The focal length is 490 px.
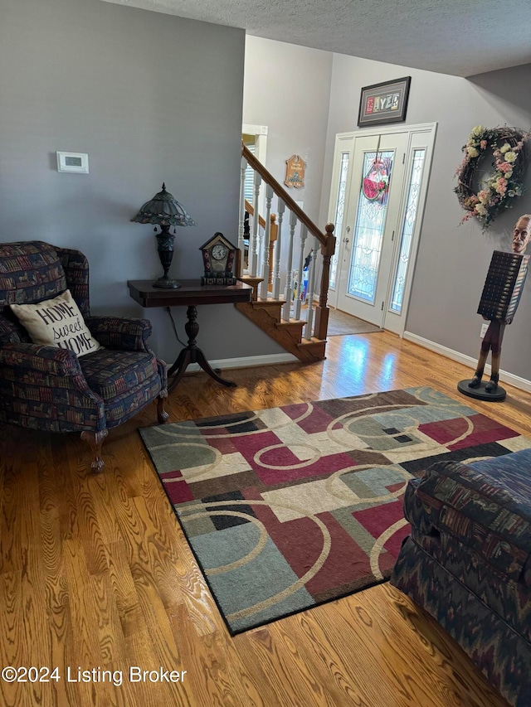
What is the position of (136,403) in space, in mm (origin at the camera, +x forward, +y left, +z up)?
(2725, 712, -275)

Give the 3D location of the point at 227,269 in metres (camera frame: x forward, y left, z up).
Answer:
(3.57, 0.27, 0.61)

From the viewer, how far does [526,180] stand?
3.81 m

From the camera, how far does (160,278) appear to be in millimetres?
3400

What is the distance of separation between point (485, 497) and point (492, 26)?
9.61ft

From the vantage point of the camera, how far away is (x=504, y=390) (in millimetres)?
3883

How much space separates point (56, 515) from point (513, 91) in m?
4.31

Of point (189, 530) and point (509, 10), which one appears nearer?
point (189, 530)

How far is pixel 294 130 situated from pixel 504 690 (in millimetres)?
5929

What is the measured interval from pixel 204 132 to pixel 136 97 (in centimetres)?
49

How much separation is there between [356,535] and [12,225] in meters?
2.74

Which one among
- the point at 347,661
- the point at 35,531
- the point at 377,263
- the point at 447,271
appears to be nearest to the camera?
the point at 347,661

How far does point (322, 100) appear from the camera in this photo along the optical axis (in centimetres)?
609

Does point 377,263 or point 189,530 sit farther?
point 377,263

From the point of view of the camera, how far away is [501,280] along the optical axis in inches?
140

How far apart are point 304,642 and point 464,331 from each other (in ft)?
11.5

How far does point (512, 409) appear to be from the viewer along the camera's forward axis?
362cm

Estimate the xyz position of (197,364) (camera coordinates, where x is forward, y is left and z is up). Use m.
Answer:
(3.97, 0.55, -0.09)

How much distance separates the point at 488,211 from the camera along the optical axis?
4031mm

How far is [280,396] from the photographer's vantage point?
3.62m

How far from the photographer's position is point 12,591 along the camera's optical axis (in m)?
1.81

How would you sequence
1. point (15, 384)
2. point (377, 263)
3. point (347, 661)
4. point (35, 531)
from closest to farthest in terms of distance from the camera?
1. point (347, 661)
2. point (35, 531)
3. point (15, 384)
4. point (377, 263)

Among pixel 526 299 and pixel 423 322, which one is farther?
pixel 423 322
